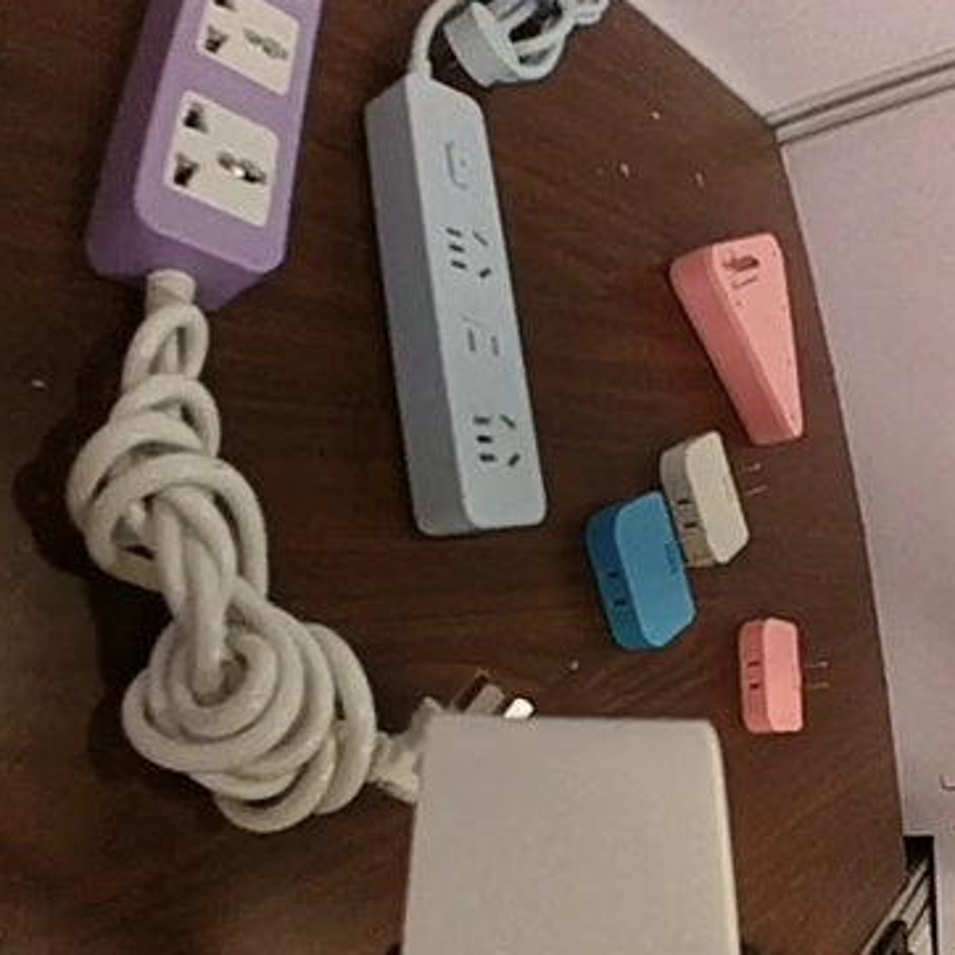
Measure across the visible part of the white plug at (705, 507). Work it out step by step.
True span ≈ 6.6 cm
Edges: (685, 442), (723, 563)
Apparent span = √((723 − 685)² + (563 − 442)²) = 127 px
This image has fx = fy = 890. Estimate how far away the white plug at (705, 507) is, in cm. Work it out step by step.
Distance = focal length × true span / apparent span = 890 × 6.6 / 127 = 46.3 cm
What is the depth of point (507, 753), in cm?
8.8
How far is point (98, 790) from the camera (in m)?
0.193
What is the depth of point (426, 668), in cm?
29.5
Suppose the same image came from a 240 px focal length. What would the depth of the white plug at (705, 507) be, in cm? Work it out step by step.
Distance = focal length × true span / apparent span = 240 × 6.6 / 127 = 12.5 cm
